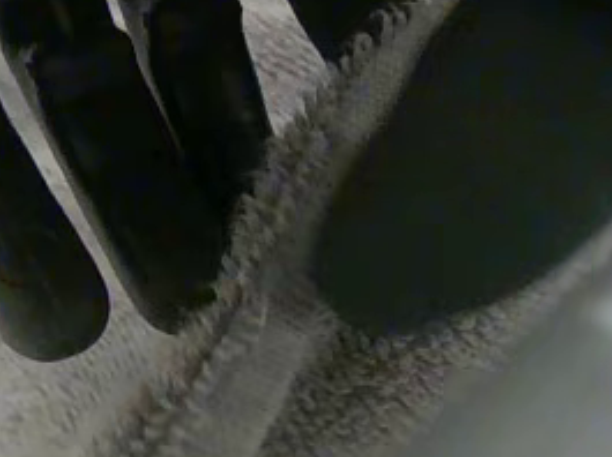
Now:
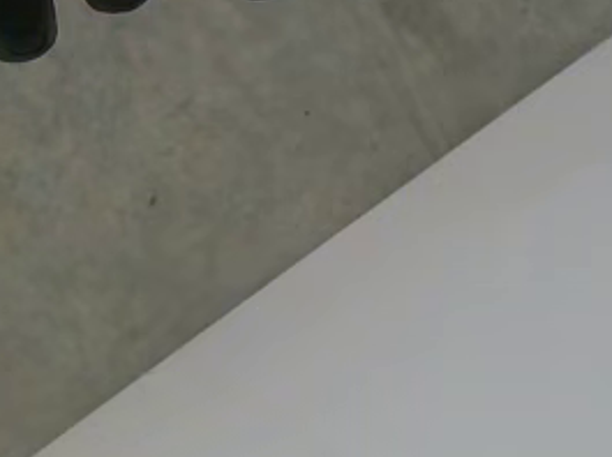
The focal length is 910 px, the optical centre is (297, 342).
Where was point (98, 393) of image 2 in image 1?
out of view
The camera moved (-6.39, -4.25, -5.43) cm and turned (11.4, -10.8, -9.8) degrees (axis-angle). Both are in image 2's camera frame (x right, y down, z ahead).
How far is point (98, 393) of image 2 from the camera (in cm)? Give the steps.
Same point in image 1: out of view, so can't triangulate
Depth by eye ≈ 67.4 cm
